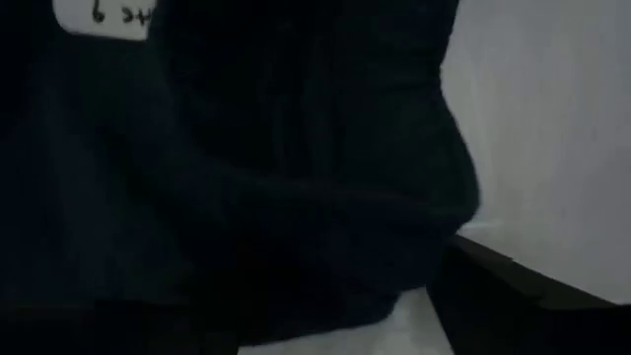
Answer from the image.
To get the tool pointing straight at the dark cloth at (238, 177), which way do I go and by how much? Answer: left by 38 millimetres; up by 18 millimetres
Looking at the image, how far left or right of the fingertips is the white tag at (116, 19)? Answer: left by 92 millimetres
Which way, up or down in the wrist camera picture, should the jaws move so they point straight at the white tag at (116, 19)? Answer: up
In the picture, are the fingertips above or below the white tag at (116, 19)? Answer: below
